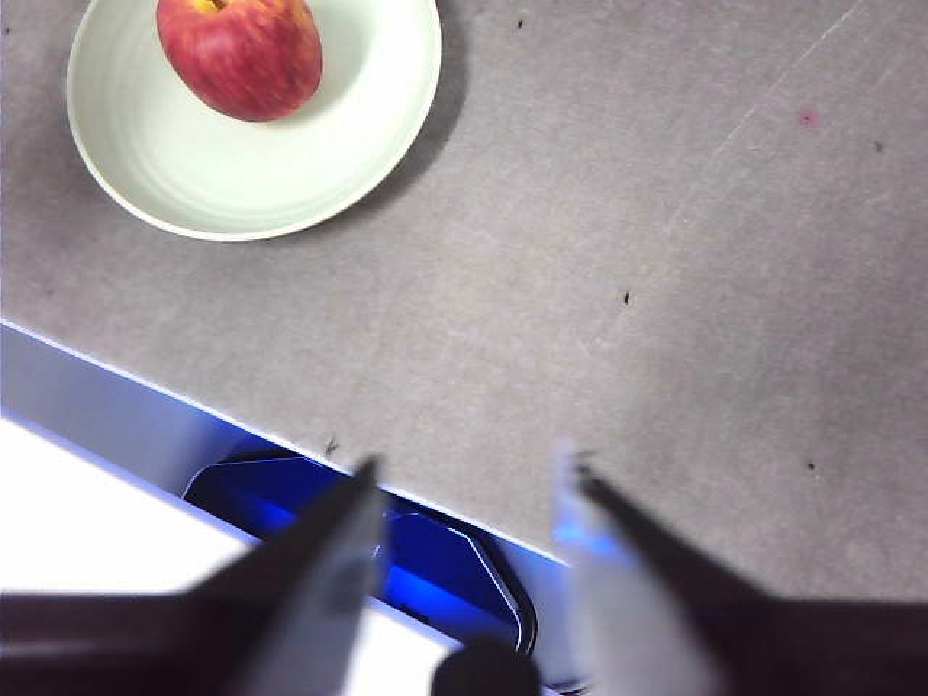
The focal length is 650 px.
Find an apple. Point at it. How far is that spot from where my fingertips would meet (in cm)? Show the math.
Where the fingertips would meet: pixel (474, 472), depth: about 13.4 cm
Apple: pixel (247, 54), depth: about 29.8 cm
Forward = object depth - fingertip depth = 29.8 - 13.4 = 16.4 cm
Right of the fingertips: about -10.3 cm
Down from the fingertips: about -15.8 cm
Total distance = sqrt(forward^2 + right^2 + down^2) = sqrt(16.4^2 + (-10.3)^2 + (-15.8)^2) = 25.0 cm
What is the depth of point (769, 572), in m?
0.296
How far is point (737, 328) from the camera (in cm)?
31.9
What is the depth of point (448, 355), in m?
0.327
